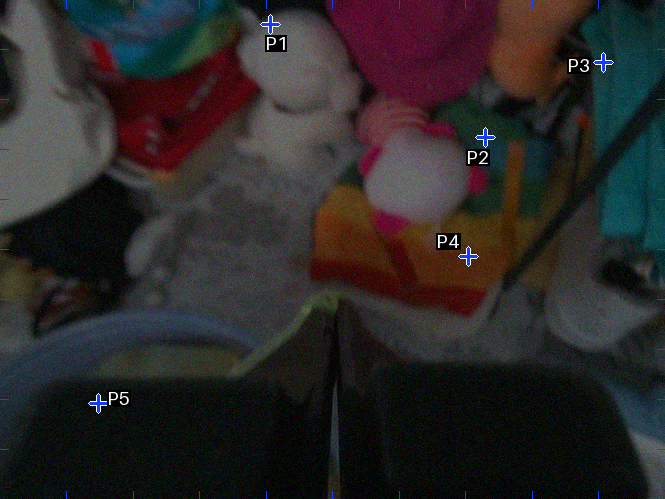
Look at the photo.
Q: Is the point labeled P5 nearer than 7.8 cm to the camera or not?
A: Yes.
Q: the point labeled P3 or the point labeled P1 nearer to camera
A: The point labeled P3.
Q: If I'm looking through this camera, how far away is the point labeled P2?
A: 50.7 cm.
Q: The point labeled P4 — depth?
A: 46.6 cm.
